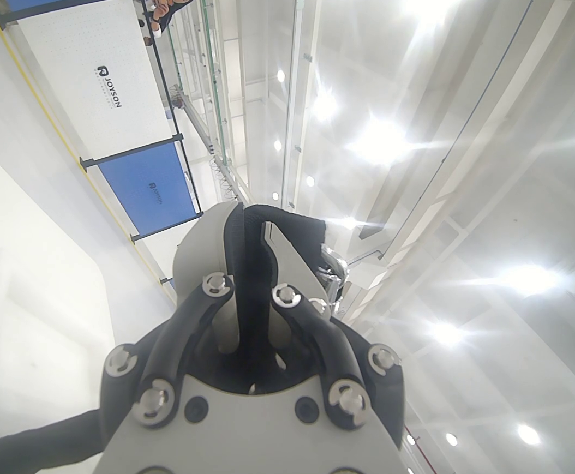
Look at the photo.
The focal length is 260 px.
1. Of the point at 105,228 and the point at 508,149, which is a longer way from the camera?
The point at 508,149.
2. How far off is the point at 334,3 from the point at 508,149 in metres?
3.41m.
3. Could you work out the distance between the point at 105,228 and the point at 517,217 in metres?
5.25m.
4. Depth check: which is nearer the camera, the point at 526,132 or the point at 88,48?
The point at 88,48.
